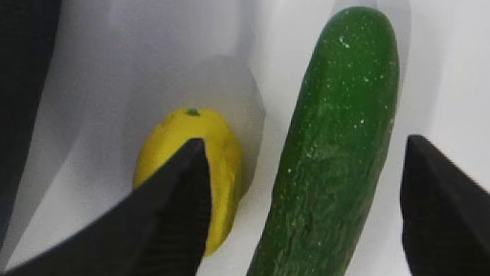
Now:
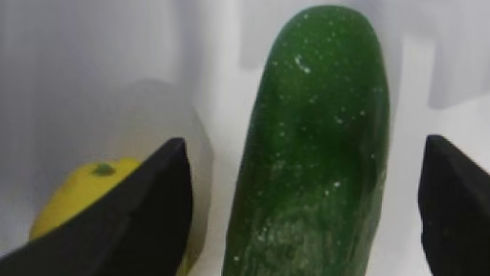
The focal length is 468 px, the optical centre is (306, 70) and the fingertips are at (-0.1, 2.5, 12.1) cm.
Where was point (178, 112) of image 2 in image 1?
[240, 78]
